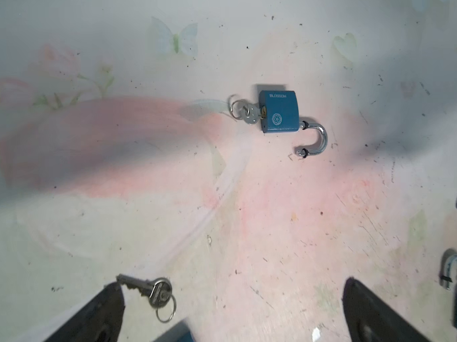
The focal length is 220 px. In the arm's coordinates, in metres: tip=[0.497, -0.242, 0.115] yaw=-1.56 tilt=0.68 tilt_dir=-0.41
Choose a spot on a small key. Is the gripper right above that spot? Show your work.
Small key: at (155, 289)
Spot straight below the gripper: (191, 243)
Offset right in the image: about -0.028 m
Offset up in the image: about -0.032 m
Image right, in the arm's axes = (cos(yaw), sin(yaw)) = (cos(-1.56), sin(-1.56)) = (0.011, -1.000)
Image up, in the arm's axes = (-sin(yaw), cos(yaw)) = (1.000, 0.011)
Move = offset right * image right + offset up * image up = -0.028 * (0.011, -1.000) + (-0.032) * (1.000, 0.011) = (-0.032, 0.028) m
Target = tip + move = (0.497, -0.242) + (-0.032, 0.028) = (0.465, -0.214) m
Distance to move = sqrt((-0.032)^2 + 0.028^2) = 0.043 m
Lined up (within 0.02 m)? 0.043 >= 0.02, so no
